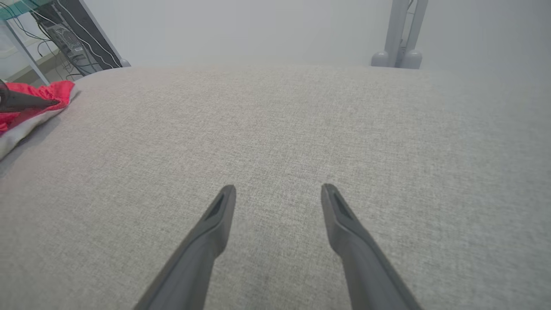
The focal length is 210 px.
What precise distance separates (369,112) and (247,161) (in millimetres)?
112

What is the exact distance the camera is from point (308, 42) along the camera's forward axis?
1.820 feet

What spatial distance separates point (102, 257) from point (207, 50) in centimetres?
71.8

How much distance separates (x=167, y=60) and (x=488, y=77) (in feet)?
2.94

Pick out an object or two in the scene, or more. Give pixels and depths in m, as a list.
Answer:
- red garment [55, 91]: 0.319 m

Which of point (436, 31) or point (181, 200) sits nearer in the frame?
point (181, 200)

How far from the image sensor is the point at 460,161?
135mm

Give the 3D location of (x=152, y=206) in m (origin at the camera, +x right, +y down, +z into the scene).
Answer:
(-0.088, 0.024, 0.151)

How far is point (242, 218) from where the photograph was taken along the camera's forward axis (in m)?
0.13

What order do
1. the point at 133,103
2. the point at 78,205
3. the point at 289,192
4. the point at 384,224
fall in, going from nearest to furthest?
the point at 384,224
the point at 289,192
the point at 78,205
the point at 133,103

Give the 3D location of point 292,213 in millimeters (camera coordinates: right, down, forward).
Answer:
(10, 25, 129)

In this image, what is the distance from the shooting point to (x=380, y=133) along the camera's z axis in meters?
0.16

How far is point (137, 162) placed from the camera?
0.608 feet

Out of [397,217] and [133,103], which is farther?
[133,103]

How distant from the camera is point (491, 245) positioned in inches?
3.99

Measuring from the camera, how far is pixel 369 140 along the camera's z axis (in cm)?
15.8

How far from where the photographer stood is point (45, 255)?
0.471 feet

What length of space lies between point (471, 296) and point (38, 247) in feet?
0.89
